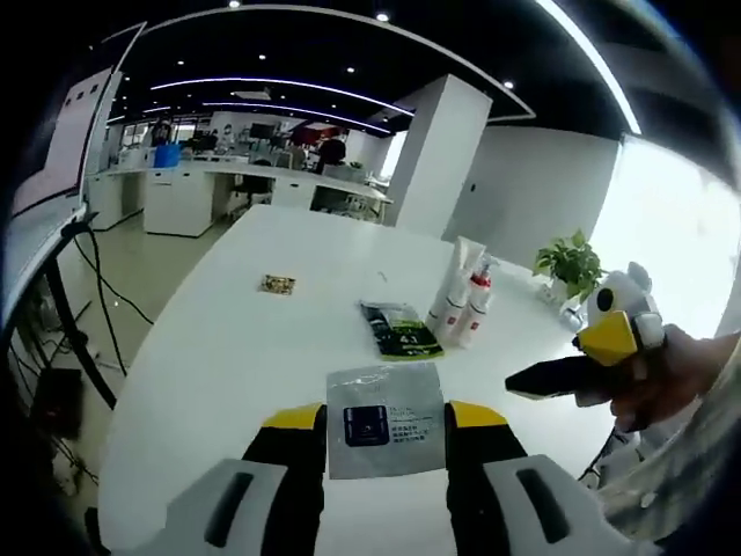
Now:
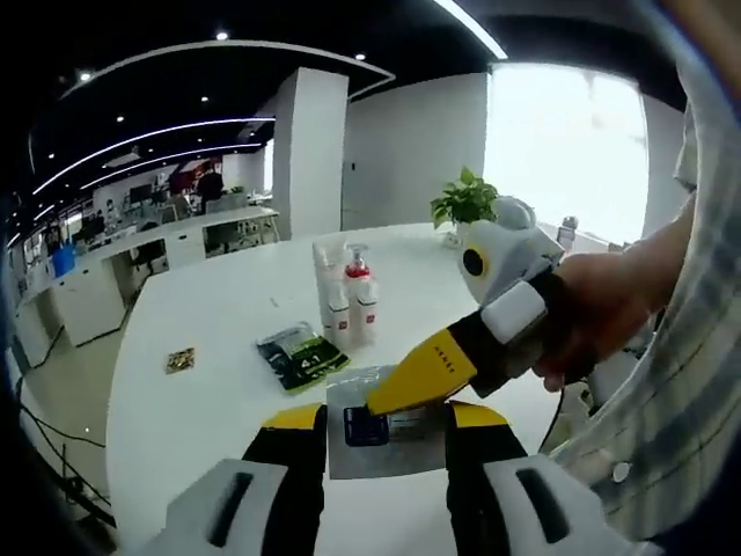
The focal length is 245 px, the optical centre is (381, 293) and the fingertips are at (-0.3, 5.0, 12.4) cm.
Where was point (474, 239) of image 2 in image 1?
[611, 281]
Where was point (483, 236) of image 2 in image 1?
[619, 281]
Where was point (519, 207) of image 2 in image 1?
[644, 272]
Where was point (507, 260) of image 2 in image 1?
[630, 307]
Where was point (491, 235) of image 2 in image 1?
[625, 283]
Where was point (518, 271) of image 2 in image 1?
[634, 318]
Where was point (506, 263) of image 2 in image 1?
[628, 309]
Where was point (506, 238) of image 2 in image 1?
[634, 289]
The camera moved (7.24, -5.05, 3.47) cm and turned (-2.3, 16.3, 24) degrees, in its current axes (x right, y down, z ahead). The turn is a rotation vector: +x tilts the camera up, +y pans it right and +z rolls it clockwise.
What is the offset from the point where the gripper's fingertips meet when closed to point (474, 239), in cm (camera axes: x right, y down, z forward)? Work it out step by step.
Match in image 1: (611, 281)
Lens distortion: too large to triangulate
Estimated depth ≈ 17.2 cm
Right of the camera ≈ 7.0 cm
Down from the camera ≈ -4.1 cm
Offset = (right, down, depth) - fingertips = (7.0, -4.1, 17.2) - (-0.3, 5.0, 12.4) = (7.3, -9.1, 4.8) cm
Between the fingers? no
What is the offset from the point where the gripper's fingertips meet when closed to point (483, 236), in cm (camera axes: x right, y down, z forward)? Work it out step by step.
Match in image 1: (619, 281)
Lens distortion: too large to triangulate
Estimated depth ≈ 16.6 cm
Right of the camera ≈ 7.5 cm
Down from the camera ≈ -4.2 cm
Offset = (right, down, depth) - fingertips = (7.5, -4.2, 16.6) - (-0.3, 5.0, 12.4) = (7.8, -9.2, 4.2) cm
Between the fingers? no
